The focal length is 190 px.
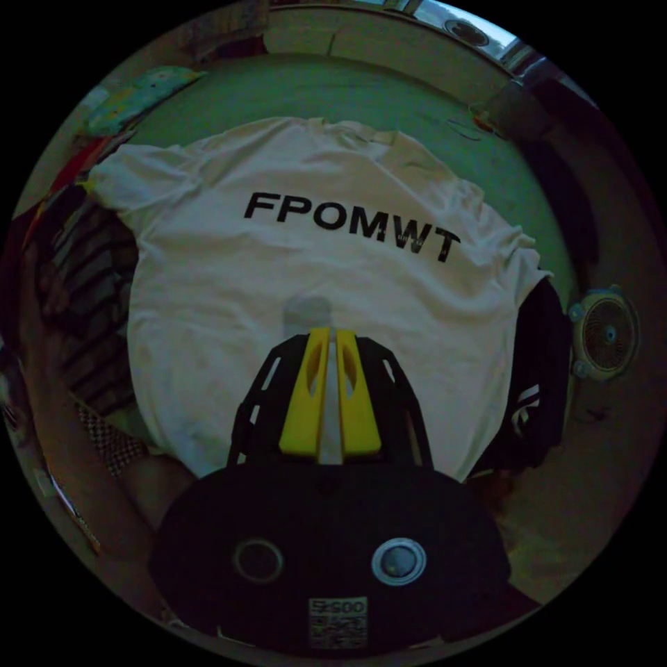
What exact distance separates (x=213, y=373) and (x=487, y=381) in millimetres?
452

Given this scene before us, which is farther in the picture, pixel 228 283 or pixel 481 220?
pixel 481 220

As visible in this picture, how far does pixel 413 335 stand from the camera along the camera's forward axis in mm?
278

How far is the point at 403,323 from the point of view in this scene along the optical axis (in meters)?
0.277

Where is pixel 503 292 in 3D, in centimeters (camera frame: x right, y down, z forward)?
(31.7, -8.7, 27.8)

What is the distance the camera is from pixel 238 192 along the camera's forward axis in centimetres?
24.4

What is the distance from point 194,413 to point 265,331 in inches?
6.72

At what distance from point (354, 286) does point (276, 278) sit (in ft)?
0.365

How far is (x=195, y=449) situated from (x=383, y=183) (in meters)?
0.522

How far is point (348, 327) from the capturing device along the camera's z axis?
26.7 centimetres

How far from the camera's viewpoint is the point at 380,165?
248mm

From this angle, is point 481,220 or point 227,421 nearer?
point 227,421

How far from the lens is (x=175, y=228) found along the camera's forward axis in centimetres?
22.6

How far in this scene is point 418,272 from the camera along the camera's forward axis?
27.9 centimetres

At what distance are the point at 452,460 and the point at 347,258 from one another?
400 millimetres

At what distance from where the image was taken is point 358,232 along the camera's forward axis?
27.1cm

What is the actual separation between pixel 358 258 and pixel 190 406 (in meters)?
0.337

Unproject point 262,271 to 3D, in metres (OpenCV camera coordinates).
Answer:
(-0.102, -0.095, 0.254)

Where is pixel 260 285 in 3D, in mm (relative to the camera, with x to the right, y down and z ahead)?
(-103, -74, 254)

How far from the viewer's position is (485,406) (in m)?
0.281
